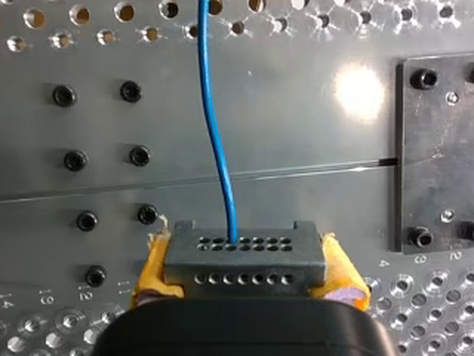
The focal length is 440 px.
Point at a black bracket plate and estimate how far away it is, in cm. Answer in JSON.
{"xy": [449, 152], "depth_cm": 22.6}
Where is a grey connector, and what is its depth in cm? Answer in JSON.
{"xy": [243, 251], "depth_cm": 11.3}
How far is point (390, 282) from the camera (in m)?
0.247
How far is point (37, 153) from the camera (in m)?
0.214
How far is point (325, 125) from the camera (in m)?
0.222
